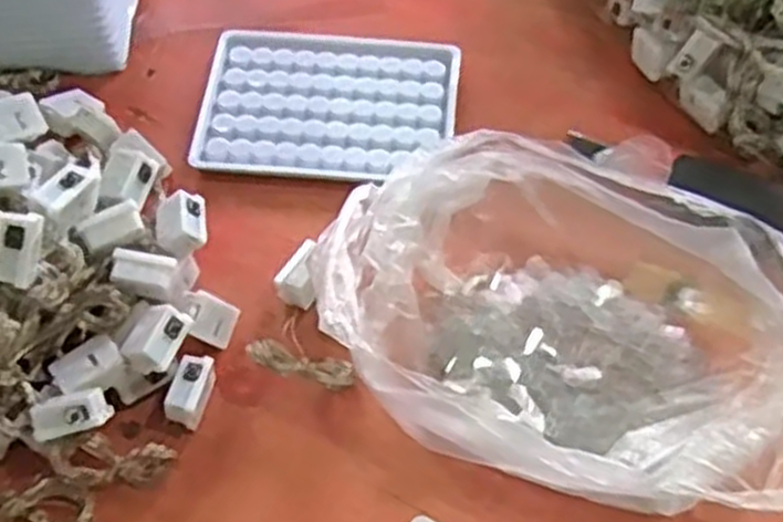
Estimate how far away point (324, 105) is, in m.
0.460
